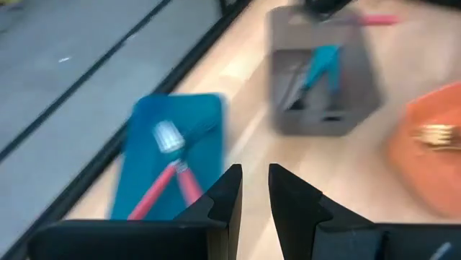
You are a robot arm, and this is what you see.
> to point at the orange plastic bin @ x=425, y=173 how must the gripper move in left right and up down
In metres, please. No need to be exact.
Right by 0.21 metres / down by 0.08 metres
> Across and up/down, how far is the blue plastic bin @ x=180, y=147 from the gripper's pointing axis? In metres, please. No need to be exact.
Left by 0.09 metres / down by 0.08 metres
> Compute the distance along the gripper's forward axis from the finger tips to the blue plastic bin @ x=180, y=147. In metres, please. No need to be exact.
0.22 metres
